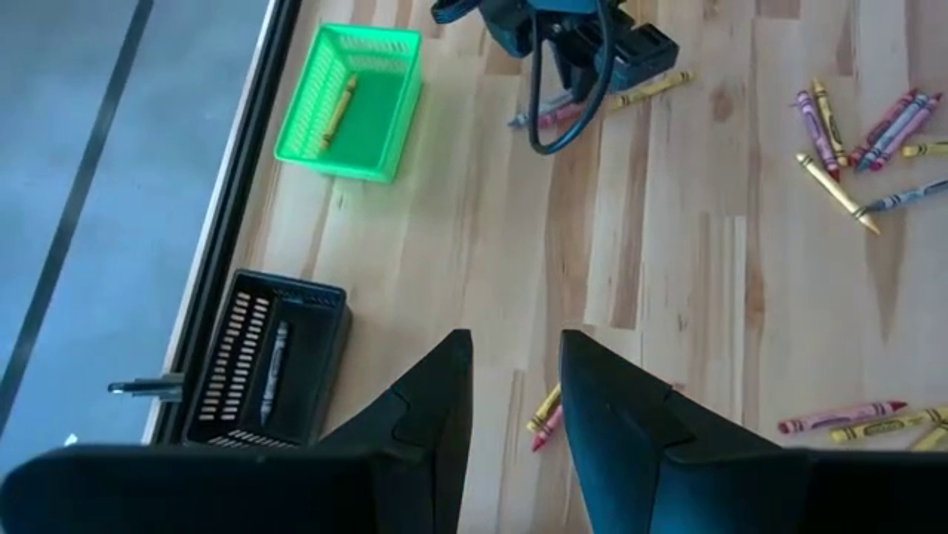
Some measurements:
In image coordinates where y increases downward, which object has the smaller y value: the red crayon at (848, 416) or the yellow crayon at (815, 169)?
the yellow crayon
With y measured upward from the image's bottom edge, is the y of the yellow crayon at (815, 169) greater than the y of the red crayon at (848, 416)?
yes
